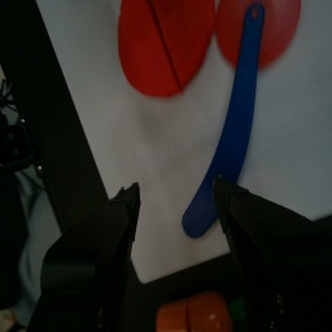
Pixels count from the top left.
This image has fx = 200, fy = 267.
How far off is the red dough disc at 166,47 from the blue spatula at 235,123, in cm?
8
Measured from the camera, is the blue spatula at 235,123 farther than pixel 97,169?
no
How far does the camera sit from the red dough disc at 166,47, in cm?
19
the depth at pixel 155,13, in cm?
19
